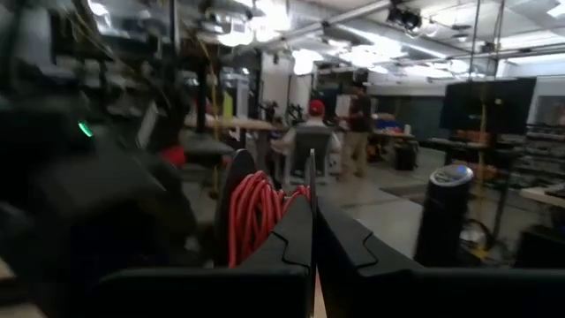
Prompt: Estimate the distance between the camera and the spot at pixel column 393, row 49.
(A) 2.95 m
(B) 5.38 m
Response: B

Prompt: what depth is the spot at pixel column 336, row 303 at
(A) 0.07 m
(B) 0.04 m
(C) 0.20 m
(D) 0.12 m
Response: A

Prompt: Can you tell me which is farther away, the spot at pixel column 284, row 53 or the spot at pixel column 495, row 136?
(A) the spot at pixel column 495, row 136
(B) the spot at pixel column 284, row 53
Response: B

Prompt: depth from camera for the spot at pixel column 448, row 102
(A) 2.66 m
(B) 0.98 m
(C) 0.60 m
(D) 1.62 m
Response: A

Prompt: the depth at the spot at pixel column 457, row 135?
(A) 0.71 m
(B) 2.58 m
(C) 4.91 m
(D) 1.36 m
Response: B

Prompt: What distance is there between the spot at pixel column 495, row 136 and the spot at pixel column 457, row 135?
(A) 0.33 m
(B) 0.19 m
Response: A

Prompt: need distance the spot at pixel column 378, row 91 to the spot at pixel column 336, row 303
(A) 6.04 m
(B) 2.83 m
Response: A

